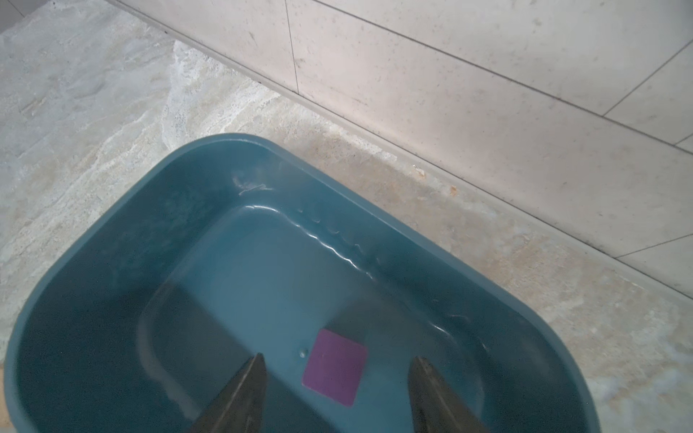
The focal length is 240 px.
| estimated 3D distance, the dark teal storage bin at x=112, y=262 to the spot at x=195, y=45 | 258mm. |
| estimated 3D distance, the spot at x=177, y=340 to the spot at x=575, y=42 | 285mm. |
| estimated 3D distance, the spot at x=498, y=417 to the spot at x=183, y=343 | 205mm. |
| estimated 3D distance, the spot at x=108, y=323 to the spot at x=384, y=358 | 179mm. |
